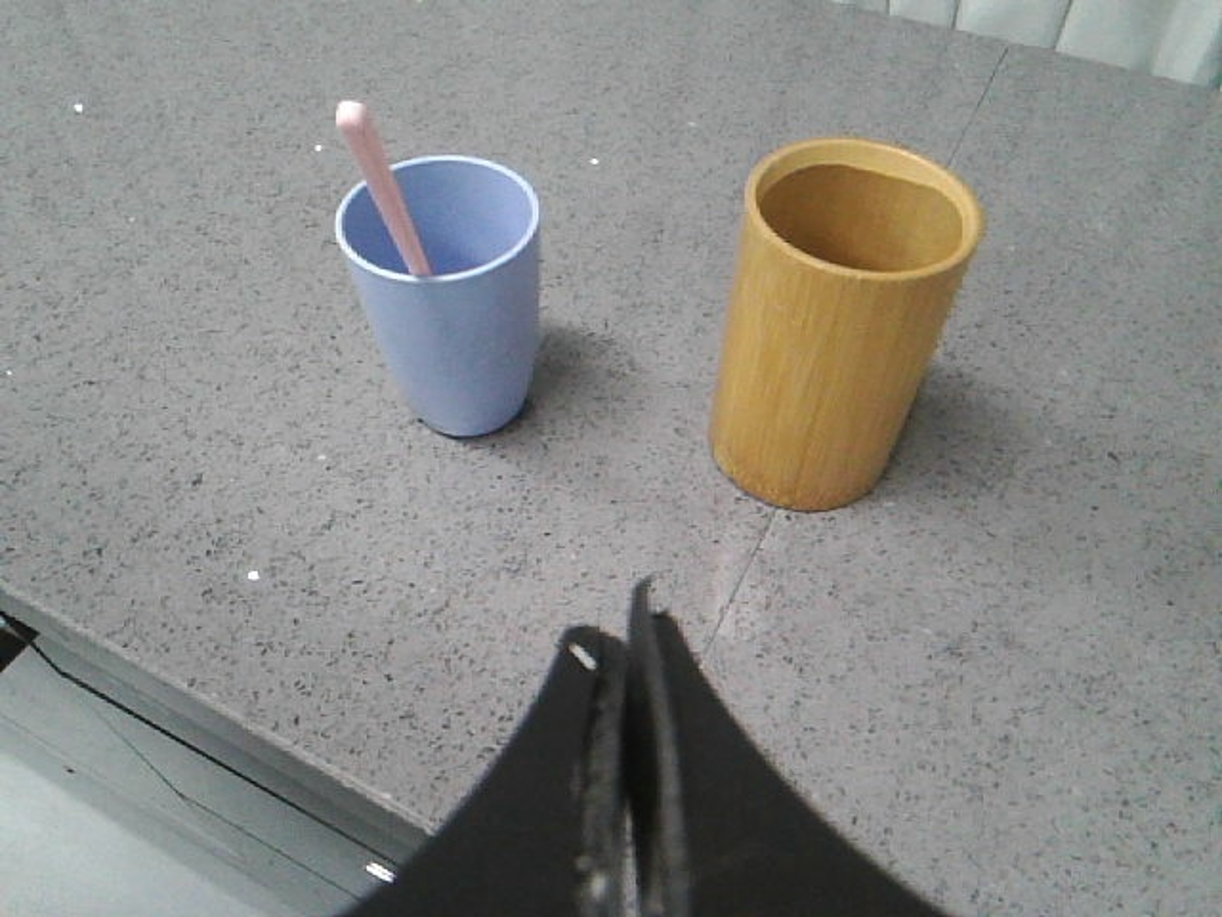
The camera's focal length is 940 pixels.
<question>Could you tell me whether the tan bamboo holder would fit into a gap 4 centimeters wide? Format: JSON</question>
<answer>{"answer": false}</answer>
